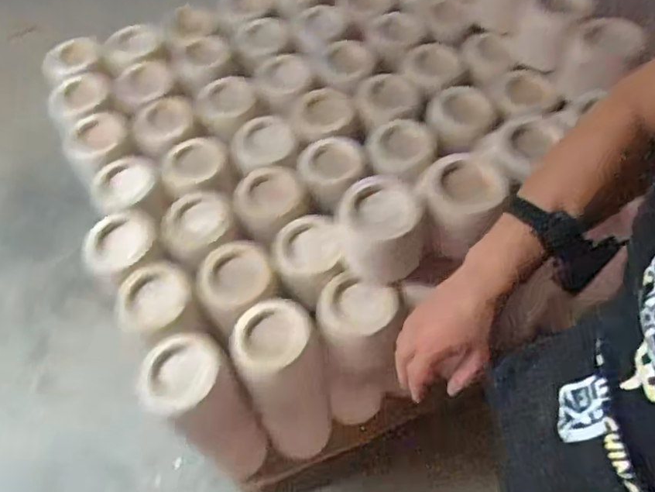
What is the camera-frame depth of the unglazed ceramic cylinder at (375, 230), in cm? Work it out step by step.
Opposite edges: (380, 175), (380, 284)
Physical span across the line of sight ≈ 17.5 cm
Apparent span = 284 − 175 = 109 px
Focal length ≈ 560 px
Distance = focal length × physical span / apparent span = 560 × 17.5 / 109 = 89.9 cm
